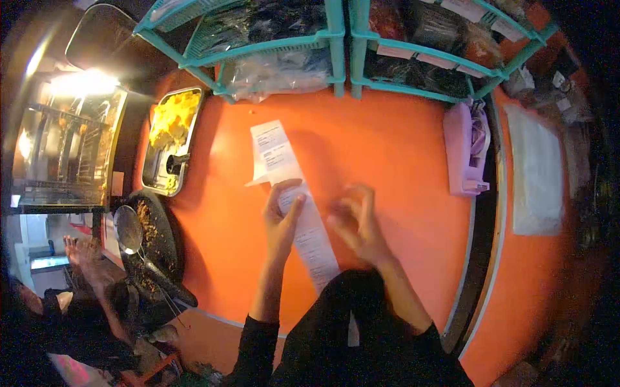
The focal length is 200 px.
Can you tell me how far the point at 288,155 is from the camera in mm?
368

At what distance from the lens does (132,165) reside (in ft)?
1.521

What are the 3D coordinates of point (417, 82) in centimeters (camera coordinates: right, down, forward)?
(24.3, -25.8, 33.5)

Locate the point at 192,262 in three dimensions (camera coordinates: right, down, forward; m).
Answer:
(-0.313, 0.176, 0.449)

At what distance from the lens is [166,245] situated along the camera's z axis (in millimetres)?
433

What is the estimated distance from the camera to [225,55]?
266mm

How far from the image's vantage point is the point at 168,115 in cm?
42.4

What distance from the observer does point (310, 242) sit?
0.356 meters

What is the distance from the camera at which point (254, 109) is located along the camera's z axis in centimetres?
43.3

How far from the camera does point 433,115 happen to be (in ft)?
1.190

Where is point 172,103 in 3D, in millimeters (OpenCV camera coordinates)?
(-404, -282, 436)

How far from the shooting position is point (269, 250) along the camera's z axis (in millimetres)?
318

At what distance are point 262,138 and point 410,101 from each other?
0.339 meters

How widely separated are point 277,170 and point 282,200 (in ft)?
0.193
